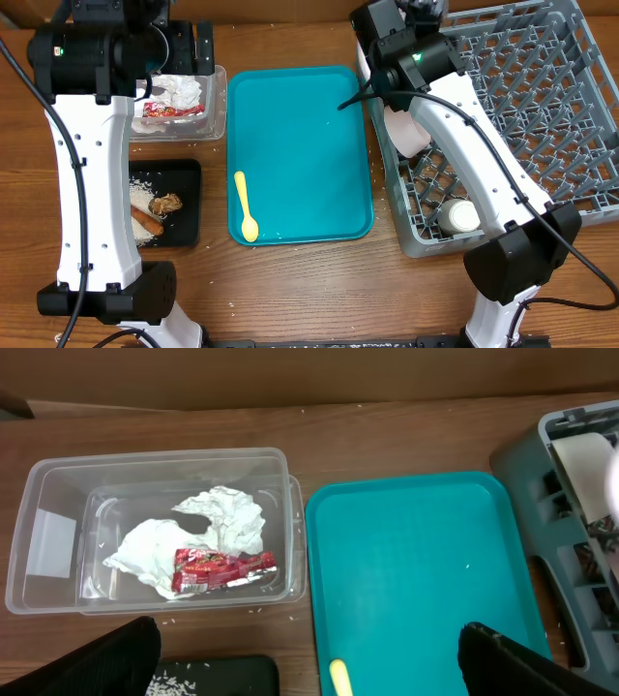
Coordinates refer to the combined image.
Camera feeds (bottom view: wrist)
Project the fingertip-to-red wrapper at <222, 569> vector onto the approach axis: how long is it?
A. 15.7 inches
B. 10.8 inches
B
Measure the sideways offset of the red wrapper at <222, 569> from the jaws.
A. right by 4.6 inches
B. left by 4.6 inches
B
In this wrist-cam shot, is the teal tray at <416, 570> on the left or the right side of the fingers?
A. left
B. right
B
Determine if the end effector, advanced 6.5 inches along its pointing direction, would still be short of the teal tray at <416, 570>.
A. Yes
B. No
A
